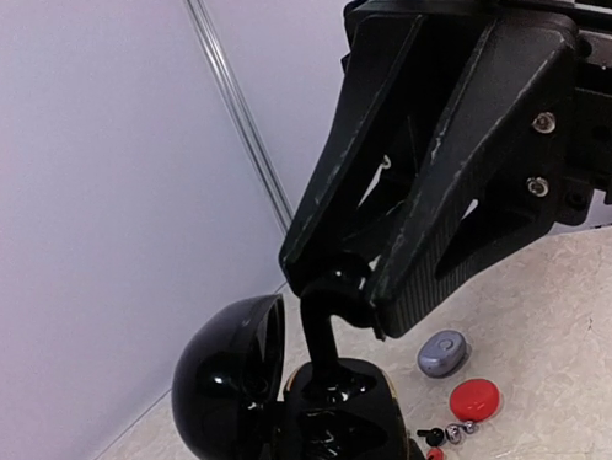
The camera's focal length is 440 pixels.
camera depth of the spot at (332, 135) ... 4 inches
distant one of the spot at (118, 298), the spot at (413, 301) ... the spot at (118, 298)
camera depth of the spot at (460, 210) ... 3 inches
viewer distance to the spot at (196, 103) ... 34 inches
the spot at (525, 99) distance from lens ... 3 inches
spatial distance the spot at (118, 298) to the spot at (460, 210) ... 27 inches
